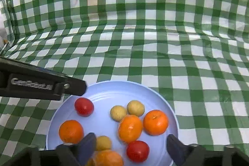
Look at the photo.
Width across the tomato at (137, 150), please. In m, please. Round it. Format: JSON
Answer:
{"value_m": 0.03}
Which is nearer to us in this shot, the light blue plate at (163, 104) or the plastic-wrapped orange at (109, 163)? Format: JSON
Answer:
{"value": "plastic-wrapped orange"}
